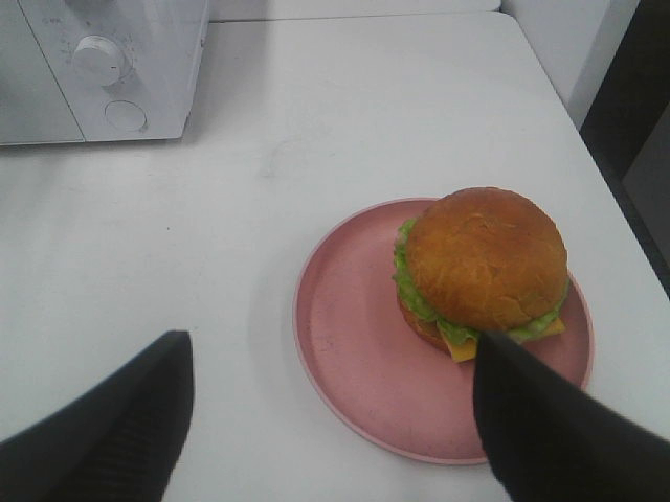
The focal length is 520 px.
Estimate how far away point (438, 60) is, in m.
0.617
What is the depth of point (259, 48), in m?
0.637
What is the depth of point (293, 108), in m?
0.563
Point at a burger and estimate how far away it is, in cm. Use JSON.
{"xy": [483, 258], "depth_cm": 30.4}
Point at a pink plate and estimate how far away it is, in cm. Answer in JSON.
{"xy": [345, 345], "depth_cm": 37.6}
